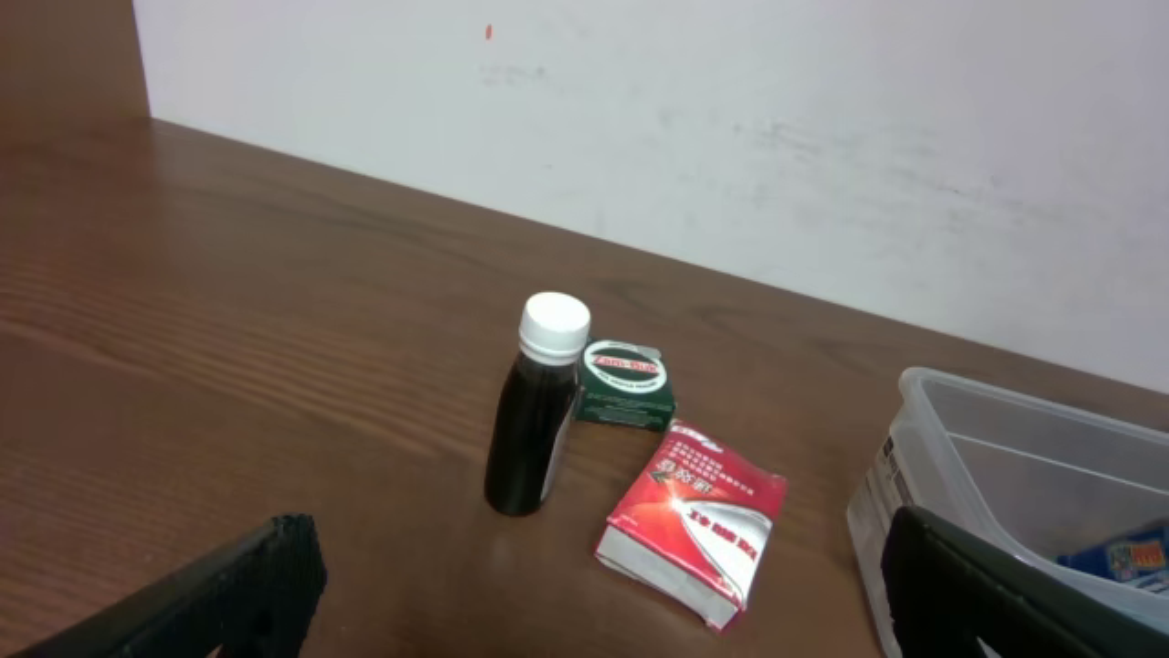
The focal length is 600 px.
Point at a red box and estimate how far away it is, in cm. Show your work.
Location: (684, 540)
Endpoints: (633, 485), (759, 559)
Size in the image = sqrt((759 - 633)^2 + (559 - 485)^2) = 146 px
True size ≈ 6.6 cm
Distance = focal length * true size / size in the image = 600 * 6.6 / 146 = 27.1 cm
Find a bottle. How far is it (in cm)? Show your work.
Location: (534, 413)
Endpoints: (502, 396), (571, 412)
Size in the image = sqrt((571 - 502)^2 + (412 - 396)^2) = 71 px
True size ≈ 3.3 cm
Distance = focal length * true size / size in the image = 600 * 3.3 / 71 = 27.9 cm
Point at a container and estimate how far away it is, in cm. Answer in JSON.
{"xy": [1029, 468], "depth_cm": 32.4}
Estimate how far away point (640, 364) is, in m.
0.389
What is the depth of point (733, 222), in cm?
59.4
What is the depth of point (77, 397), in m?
0.303
